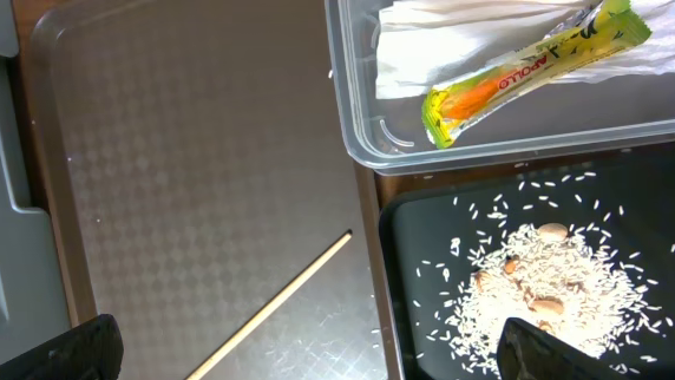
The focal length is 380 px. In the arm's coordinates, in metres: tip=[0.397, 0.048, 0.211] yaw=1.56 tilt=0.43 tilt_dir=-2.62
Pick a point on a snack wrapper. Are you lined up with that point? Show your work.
Snack wrapper: pixel (610, 31)
Where the gripper would land: (367, 240)
Offset right in the image ≈ 0.143 m
Offset up in the image ≈ 0.135 m
Image right, in the arm's axes = (cos(yaw), sin(yaw)) = (cos(1.56), sin(1.56)) = (0.011, 1.000)
Image up, in the arm's axes = (-sin(yaw), cos(yaw)) = (-1.000, 0.011)
Move = offset right · image right + offset up · image up = 0.143 · (0.011, 1.000) + 0.135 · (-1.000, 0.011) = (-0.133, 0.144) m
New position = tip + move = (0.397, 0.048) + (-0.133, 0.144) = (0.264, 0.192) m
Distance to move = √((-0.133)² + 0.144²) = 0.196 m
Lined up (within 0.02 m)? 0.196 ≥ 0.02, so no
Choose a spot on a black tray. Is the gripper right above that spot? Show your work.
Black tray: pixel (636, 182)
Where the gripper would land: (367, 240)
Offset right in the image ≈ 0.179 m
Offset up in the image ≈ 0.047 m
Image right, in the arm's axes = (cos(yaw), sin(yaw)) = (cos(1.56), sin(1.56)) = (0.011, 1.000)
Image up, in the arm's axes = (-sin(yaw), cos(yaw)) = (-1.000, 0.011)
Move = offset right · image right + offset up · image up = 0.179 · (0.011, 1.000) + 0.047 · (-1.000, 0.011) = (-0.045, 0.180) m
New position = tip + move = (0.397, 0.048) + (-0.045, 0.180) = (0.352, 0.228) m
Distance to move = √((-0.045)² + 0.180²) = 0.186 m
Lined up (within 0.02 m)? 0.186 ≥ 0.02, so no
